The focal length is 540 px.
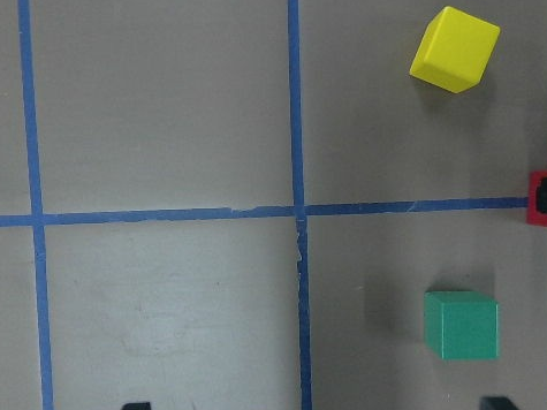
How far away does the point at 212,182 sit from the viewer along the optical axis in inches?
19.00

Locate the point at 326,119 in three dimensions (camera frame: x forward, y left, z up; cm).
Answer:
(48.0, -4.7, 7.6)

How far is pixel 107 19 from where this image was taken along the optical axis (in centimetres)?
46.9

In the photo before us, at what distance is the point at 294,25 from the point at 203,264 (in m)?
0.225

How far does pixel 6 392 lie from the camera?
1.617 feet

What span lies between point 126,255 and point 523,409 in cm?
39.7

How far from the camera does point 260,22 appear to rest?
0.471m

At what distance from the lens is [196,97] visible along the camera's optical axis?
0.476 metres

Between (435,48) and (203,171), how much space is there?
220mm

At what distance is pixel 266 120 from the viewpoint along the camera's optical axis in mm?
479

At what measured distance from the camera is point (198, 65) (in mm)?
474

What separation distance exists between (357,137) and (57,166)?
0.268 meters

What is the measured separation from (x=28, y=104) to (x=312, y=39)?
255 millimetres

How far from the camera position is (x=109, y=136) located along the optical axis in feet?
1.568

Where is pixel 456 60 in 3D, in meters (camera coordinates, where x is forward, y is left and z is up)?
(0.431, -0.146, 0.115)

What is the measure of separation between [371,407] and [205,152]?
0.281 metres

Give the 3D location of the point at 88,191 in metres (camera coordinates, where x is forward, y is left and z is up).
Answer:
(0.481, 0.165, 0.012)

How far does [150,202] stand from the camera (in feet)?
1.586
